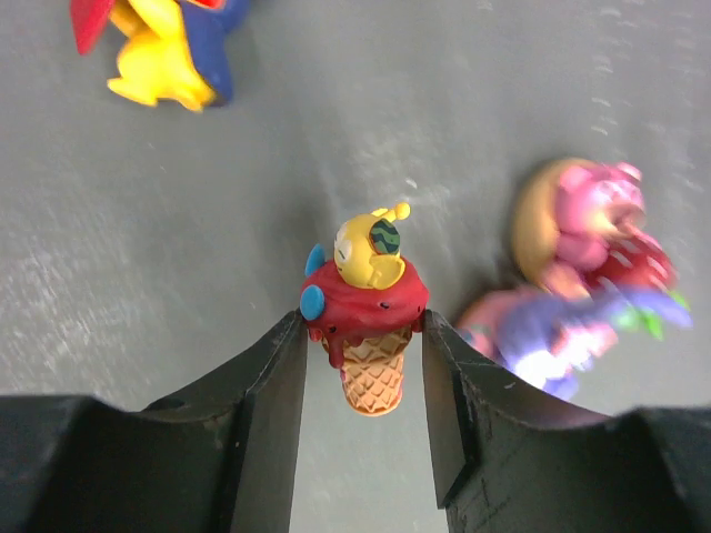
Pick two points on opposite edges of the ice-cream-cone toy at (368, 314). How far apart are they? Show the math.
Physical size ≈ 3.7 cm
Edge pixels: (309, 328), (427, 301)
Size in the image = √((427 − 309)² + (328 − 301)²) = 121 px
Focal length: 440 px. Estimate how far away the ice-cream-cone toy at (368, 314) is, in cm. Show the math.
Distance = focal length × physical size ÷ size in the image = 440 × 3.7 ÷ 121 = 13.5 cm
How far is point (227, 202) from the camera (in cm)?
16.4
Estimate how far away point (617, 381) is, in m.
0.239
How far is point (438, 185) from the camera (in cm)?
18.7
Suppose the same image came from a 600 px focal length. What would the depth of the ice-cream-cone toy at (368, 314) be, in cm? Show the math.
Distance = focal length × physical size ÷ size in the image = 600 × 3.7 ÷ 121 = 18.3 cm
